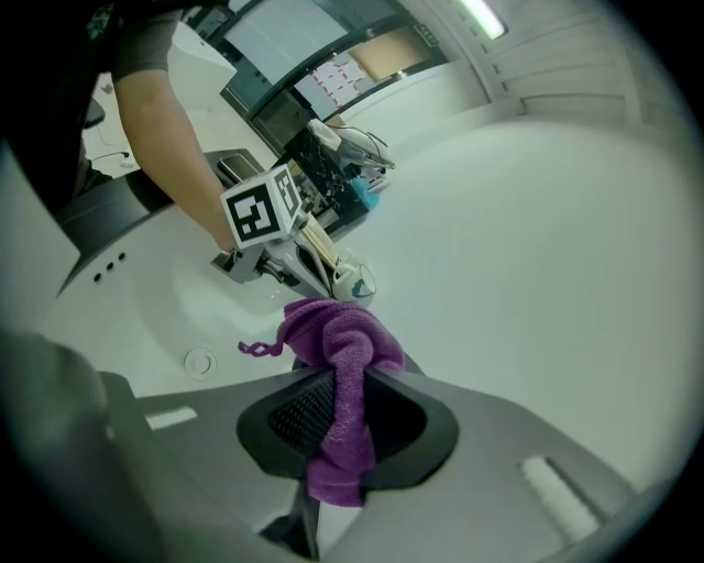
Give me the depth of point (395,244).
Approximately 0.518 meters
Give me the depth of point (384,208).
Approximately 0.821 meters
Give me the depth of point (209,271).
Approximately 0.292 meters
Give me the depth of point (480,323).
Approximately 0.216 meters
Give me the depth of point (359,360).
Approximately 0.095 meters
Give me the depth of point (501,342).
Approximately 0.179 meters
